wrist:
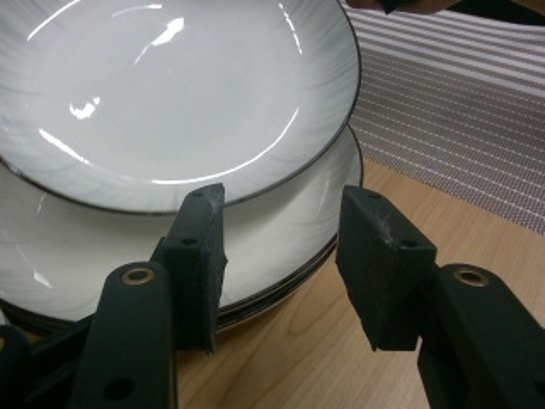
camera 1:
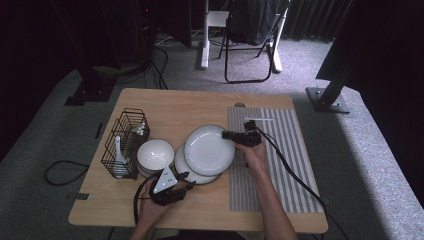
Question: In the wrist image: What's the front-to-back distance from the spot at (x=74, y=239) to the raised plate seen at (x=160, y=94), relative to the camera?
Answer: 39 millimetres

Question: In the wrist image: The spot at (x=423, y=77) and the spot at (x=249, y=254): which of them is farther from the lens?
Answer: the spot at (x=423, y=77)

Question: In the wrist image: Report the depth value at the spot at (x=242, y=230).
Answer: 171 millimetres

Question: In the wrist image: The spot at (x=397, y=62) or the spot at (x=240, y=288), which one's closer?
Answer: the spot at (x=240, y=288)

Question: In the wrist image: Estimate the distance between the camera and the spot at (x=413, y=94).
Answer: 287 millimetres

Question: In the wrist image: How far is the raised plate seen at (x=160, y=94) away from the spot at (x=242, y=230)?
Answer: 91 millimetres

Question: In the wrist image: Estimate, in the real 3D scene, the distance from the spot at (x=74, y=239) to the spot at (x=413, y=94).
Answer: 253 millimetres

